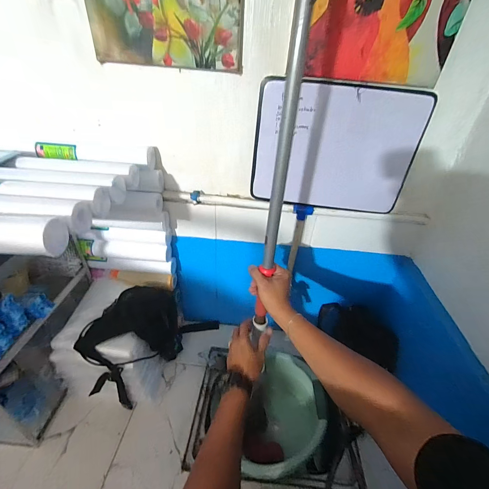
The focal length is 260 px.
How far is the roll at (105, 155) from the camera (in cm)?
69.3
